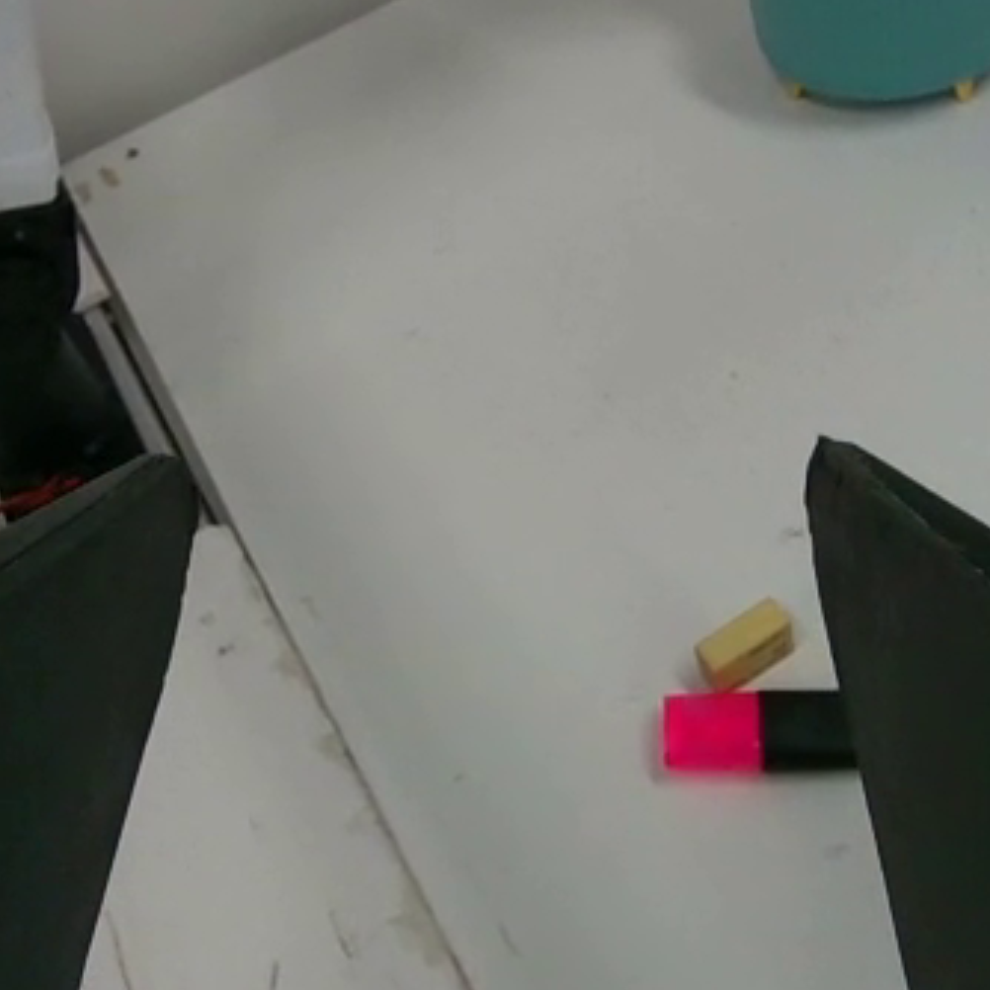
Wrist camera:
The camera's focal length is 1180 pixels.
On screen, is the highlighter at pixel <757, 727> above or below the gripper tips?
below
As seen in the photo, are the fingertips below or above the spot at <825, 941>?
above
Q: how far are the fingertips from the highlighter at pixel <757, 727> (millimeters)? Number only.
268
